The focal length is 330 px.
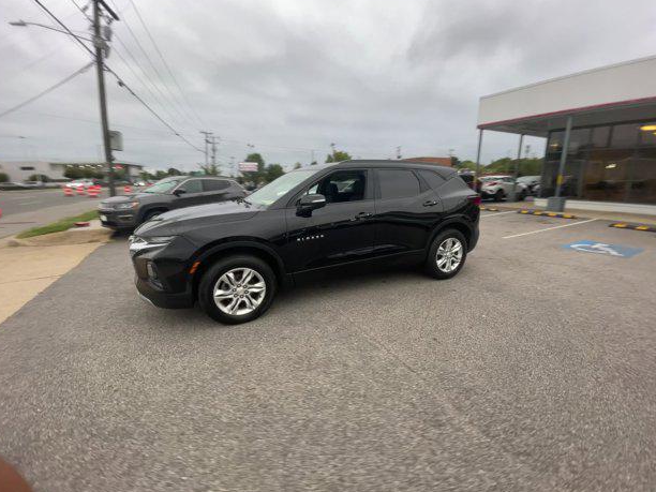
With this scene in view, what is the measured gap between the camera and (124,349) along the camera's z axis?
120 inches

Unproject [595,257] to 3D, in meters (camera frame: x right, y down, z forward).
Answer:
(5.11, 0.23, 6.26)

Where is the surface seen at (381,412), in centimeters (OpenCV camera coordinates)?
(36, 111, 219)

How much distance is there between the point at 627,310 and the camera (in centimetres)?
377

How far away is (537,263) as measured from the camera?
5.82m

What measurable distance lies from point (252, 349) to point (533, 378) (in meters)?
2.31

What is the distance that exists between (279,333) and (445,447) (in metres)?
1.81

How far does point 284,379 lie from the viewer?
255 centimetres

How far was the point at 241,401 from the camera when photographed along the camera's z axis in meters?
2.32

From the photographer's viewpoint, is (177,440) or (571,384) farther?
(571,384)

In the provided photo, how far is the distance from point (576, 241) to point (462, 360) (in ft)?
23.1

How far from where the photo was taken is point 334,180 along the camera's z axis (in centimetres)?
405

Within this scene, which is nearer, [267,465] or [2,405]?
[267,465]

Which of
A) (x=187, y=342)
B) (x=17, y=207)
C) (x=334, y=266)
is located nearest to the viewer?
(x=187, y=342)

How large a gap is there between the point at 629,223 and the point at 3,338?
1497 cm

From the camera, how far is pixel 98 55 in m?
12.3

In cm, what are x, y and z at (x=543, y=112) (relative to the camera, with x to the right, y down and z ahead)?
(846, -524, 1287)

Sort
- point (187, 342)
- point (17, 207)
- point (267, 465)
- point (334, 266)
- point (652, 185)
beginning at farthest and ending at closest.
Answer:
point (17, 207)
point (652, 185)
point (334, 266)
point (187, 342)
point (267, 465)

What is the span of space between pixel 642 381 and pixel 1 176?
9720 centimetres

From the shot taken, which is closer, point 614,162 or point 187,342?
point 187,342

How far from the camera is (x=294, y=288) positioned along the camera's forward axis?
416cm

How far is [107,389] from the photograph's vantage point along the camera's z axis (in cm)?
247

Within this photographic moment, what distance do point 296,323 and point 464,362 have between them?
1.65m
